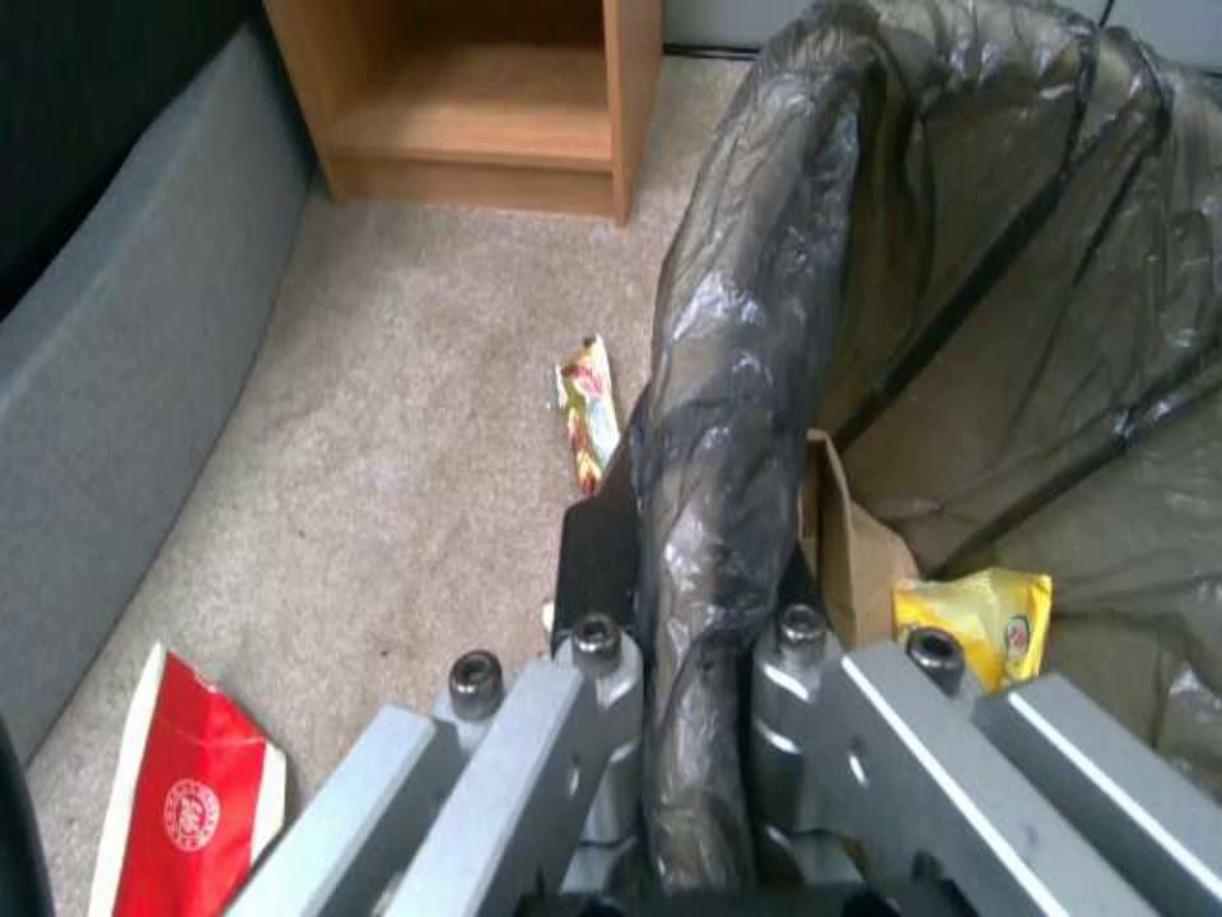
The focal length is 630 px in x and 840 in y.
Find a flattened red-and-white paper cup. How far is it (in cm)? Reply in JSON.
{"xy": [185, 791], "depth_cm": 49.0}
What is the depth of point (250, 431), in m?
0.686
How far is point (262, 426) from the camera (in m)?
0.687
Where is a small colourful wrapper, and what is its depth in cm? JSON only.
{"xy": [587, 412], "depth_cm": 60.1}
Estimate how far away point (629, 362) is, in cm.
67.9
